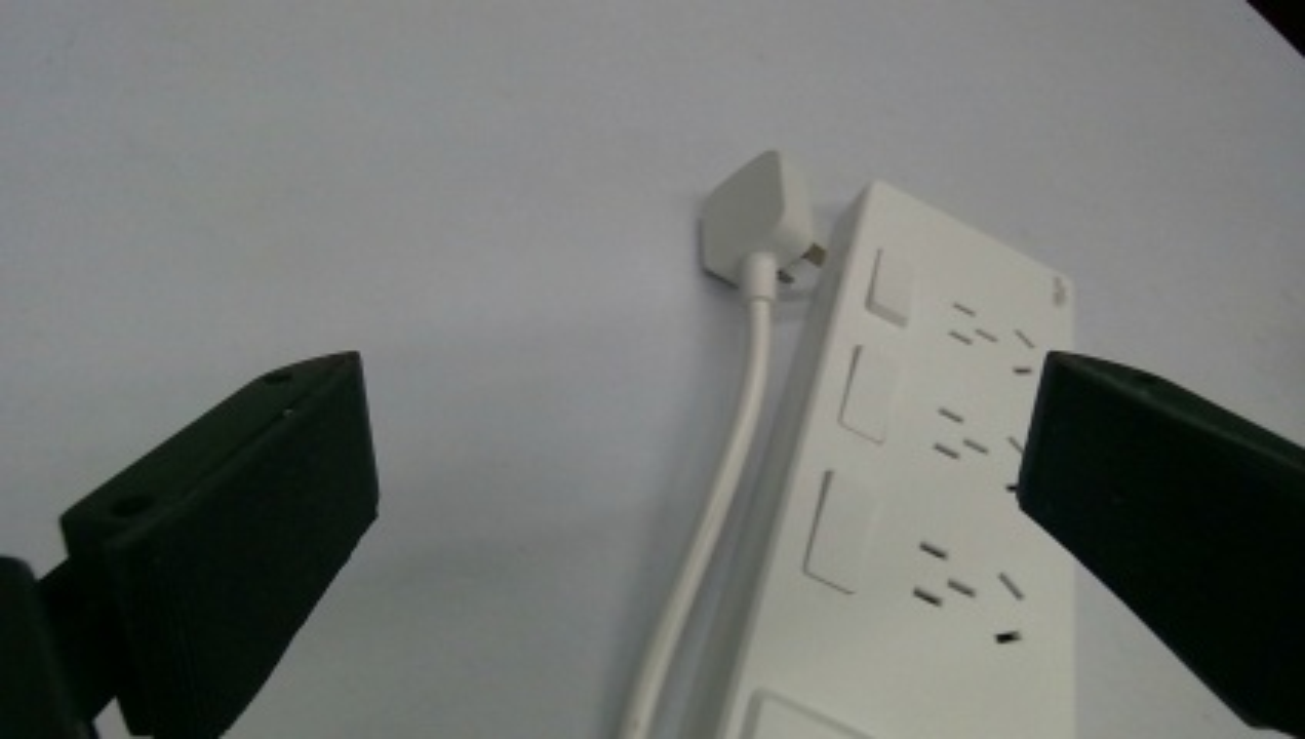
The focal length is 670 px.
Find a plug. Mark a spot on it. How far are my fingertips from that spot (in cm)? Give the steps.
Where the fingertips would meet: at (712, 381), depth ≈ 11.2 cm
Plug: at (758, 204), depth ≈ 21.4 cm
Ahead = object depth - fingertip depth = 21.4 - 11.2 = 10.2 cm
Right of the fingertips ≈ 2.4 cm
Down from the fingertips ≈ -5.5 cm
Total distance = √(ahead² + right² + down²) = √(10.2² + 2.4² + (-5.5)²) = 11.8 cm
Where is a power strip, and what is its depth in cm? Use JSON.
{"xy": [894, 623], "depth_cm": 16.1}
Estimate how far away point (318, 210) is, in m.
0.20
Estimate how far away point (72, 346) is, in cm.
16.2
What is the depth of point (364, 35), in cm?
24.0
